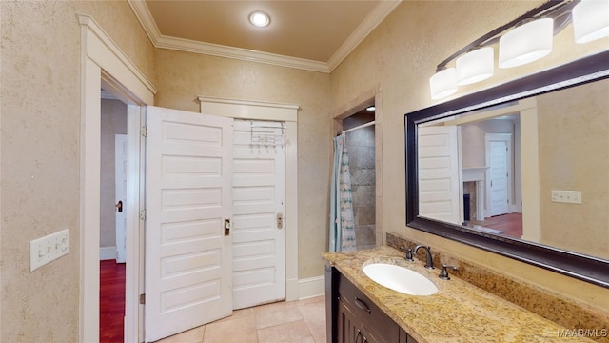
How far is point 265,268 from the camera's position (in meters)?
2.55

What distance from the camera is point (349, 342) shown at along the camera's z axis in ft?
4.30

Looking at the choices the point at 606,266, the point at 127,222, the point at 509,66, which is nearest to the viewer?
the point at 606,266

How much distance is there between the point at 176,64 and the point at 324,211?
87.4 inches

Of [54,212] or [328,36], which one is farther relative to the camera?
[328,36]

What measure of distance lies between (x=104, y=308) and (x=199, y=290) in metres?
1.23

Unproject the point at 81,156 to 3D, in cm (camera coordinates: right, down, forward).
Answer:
(-111, -7, 115)

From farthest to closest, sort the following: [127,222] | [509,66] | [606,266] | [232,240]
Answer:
[232,240] → [127,222] → [509,66] → [606,266]

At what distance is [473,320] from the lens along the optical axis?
33.4 inches

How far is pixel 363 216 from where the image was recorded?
3.03m

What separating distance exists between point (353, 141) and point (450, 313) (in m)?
2.29

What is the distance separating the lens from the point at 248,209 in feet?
8.20

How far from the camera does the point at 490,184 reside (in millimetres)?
1152

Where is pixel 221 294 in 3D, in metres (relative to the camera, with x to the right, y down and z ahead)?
(-0.81, 1.20, 2.25)

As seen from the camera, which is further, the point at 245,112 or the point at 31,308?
the point at 245,112

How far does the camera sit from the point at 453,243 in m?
1.28

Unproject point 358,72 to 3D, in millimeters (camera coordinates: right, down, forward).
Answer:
(513, -941, 2201)

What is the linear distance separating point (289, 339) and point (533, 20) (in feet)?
8.18

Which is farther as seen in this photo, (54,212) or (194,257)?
(194,257)

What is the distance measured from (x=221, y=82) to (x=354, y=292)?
2.28 meters

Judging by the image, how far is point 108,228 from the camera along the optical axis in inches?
150

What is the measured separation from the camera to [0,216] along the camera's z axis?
0.75 metres

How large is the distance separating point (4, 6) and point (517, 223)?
82.1 inches
